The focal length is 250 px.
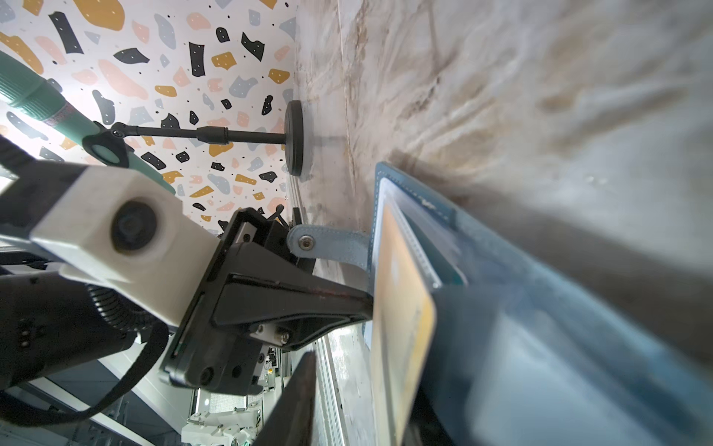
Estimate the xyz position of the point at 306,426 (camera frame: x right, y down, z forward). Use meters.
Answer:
(-0.013, 0.055, 0.071)

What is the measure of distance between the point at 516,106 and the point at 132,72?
0.628 metres

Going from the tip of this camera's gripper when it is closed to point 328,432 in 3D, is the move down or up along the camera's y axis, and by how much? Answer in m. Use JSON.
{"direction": "down", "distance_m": 0.169}

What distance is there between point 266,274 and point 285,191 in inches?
22.71

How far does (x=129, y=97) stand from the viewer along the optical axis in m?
0.475

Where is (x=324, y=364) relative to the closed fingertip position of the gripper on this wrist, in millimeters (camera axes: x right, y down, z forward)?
(-30, 106, 196)

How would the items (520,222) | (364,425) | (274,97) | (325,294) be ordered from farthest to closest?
(274,97)
(364,425)
(325,294)
(520,222)

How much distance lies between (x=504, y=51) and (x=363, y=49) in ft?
0.346

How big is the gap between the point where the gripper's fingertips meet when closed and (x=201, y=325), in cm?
8.3

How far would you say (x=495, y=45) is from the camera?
0.065m

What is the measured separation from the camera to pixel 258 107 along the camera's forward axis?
538 millimetres

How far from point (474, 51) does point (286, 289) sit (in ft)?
0.396

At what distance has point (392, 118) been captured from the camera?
0.385 ft

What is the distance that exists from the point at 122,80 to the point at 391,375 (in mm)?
639

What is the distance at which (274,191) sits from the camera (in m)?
0.679

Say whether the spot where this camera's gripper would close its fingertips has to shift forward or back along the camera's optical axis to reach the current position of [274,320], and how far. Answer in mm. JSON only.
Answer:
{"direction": "forward", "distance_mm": 33}

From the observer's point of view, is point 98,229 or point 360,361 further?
point 360,361

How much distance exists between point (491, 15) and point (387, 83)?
0.194ft

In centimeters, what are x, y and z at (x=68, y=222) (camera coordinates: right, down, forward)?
(-9.1, 0.0, 8.0)

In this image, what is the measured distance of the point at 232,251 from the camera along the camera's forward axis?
0.149 meters

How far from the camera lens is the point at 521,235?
2.36 inches

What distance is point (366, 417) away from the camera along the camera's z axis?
0.166 m

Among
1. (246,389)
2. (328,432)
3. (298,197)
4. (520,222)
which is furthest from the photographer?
(298,197)

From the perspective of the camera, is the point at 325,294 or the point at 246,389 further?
the point at 246,389

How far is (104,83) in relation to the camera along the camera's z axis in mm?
453

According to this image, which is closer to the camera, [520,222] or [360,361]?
[520,222]

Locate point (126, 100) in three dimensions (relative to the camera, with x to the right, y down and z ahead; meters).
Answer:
(-0.428, -0.213, 0.476)
